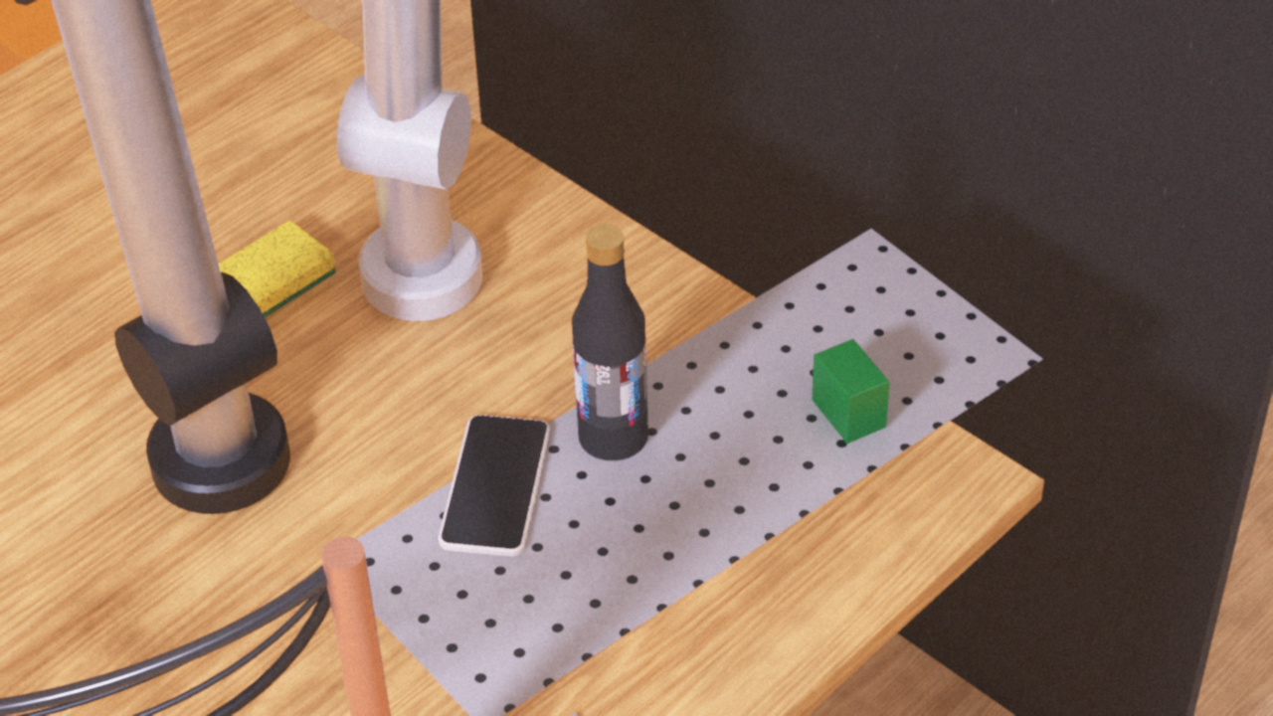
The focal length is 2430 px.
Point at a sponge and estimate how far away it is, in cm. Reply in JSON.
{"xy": [280, 267], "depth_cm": 218.4}
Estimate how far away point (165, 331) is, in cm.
189.9
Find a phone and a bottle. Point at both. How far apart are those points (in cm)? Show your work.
Phone: pixel (494, 485), depth ≈ 202.0 cm
Bottle: pixel (610, 354), depth ≈ 195.5 cm
Offset across the image ≈ 14.6 cm
Depth offset = 202.0 - 195.5 = 6.5 cm
Straight-line distance = sqrt(offset across the image^2 + depth offset^2) = sqrt(14.6^2 + 6.5^2) = 16.0 cm
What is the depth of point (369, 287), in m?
2.164
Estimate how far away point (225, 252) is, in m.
2.237
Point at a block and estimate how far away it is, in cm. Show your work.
Position in the image: (850, 391)
Opposite edges: (819, 352), (881, 429)
Span in pixels = sqrt((881 - 819)^2 + (429 - 352)^2) = 99 px
Real span ≈ 8.4 cm
Distance = focal length * real span / span in pixels = 2430 * 8.4 / 99 = 206.2 cm
